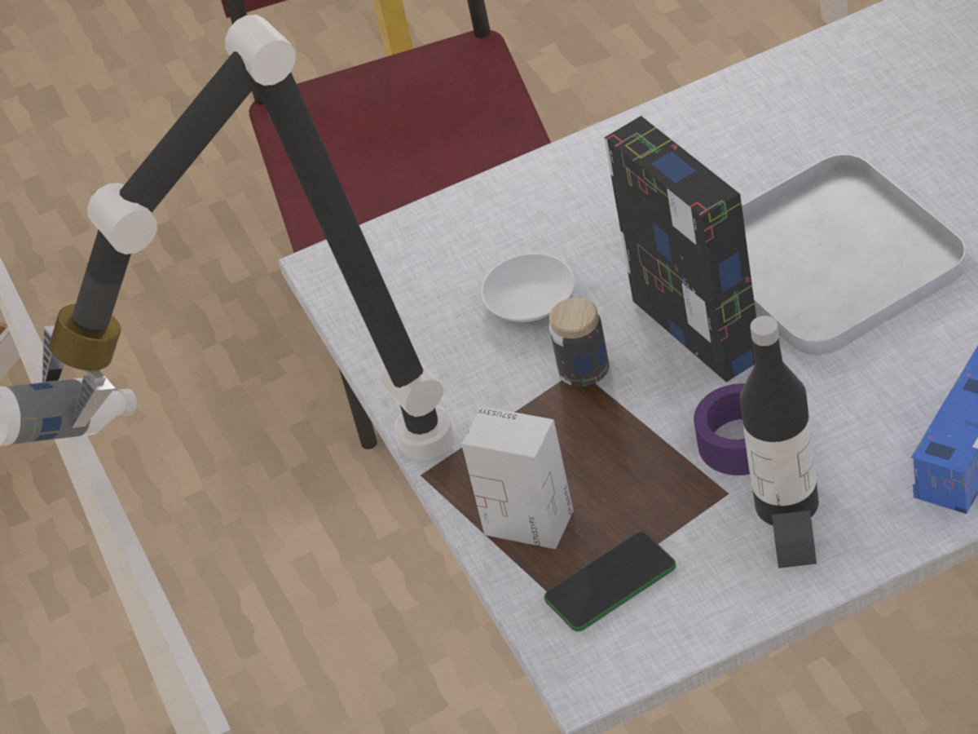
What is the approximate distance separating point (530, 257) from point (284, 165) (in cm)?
89.4

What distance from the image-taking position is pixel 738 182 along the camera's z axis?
3.583 m

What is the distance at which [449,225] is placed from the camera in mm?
3618

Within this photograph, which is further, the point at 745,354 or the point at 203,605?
the point at 203,605

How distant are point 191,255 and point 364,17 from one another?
69.8 cm

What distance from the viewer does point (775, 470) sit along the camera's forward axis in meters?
3.086

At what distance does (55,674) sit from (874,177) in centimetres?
157.3

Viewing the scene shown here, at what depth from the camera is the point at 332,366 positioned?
4.625 metres

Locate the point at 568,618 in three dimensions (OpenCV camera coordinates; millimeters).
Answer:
(92, 291, 3104)

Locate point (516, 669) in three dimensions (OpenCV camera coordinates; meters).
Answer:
(0.042, 0.462, 4.104)

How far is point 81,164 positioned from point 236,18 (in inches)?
36.41

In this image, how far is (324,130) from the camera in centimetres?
434.6

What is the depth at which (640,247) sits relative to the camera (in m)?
3.340

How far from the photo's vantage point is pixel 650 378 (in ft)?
11.021

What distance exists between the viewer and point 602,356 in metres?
3.344

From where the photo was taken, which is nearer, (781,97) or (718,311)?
(718,311)

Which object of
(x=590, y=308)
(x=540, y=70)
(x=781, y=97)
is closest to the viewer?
(x=590, y=308)
